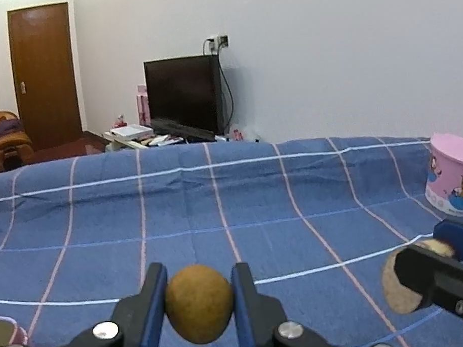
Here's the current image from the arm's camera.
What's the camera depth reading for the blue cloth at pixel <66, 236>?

About 33 cm.

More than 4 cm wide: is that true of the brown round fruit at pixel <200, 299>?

No.

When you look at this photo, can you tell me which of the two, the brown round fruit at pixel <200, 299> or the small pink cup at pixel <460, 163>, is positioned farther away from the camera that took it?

The small pink cup.

